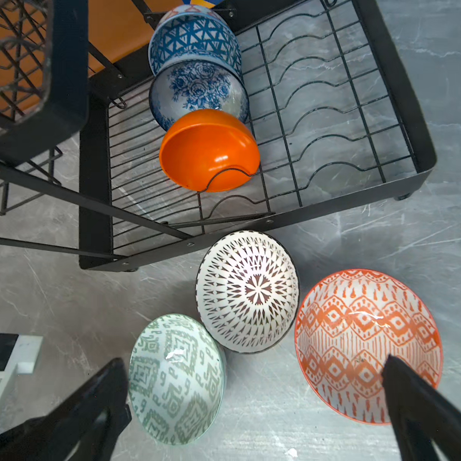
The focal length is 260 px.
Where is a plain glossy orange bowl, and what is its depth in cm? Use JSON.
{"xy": [209, 147], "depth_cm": 31.1}
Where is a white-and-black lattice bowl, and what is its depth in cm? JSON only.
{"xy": [248, 291], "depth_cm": 30.8}
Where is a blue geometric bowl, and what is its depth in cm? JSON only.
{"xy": [193, 39], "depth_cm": 28.7}
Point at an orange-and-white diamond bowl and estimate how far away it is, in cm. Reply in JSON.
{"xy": [365, 343], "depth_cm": 26.2}
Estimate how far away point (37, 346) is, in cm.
25.5
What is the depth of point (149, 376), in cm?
30.6
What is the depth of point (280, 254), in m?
0.272
